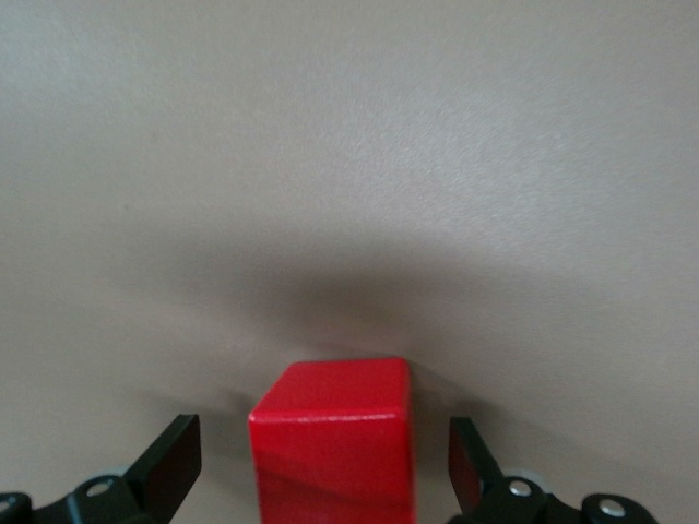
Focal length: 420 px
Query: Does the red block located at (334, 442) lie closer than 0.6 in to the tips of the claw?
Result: no
